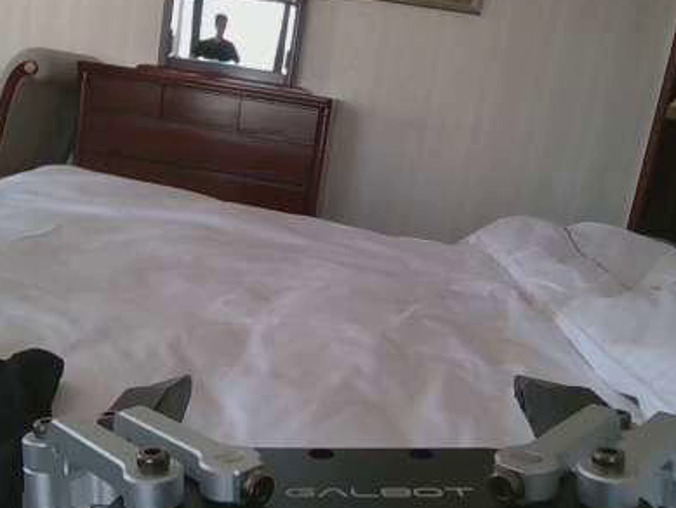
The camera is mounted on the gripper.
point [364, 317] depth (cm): 85.2
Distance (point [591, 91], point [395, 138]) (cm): 99.4
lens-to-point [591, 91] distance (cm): 336.9
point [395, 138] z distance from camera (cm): 347.8
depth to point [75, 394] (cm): 58.9
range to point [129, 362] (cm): 66.4
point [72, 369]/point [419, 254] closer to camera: point [72, 369]
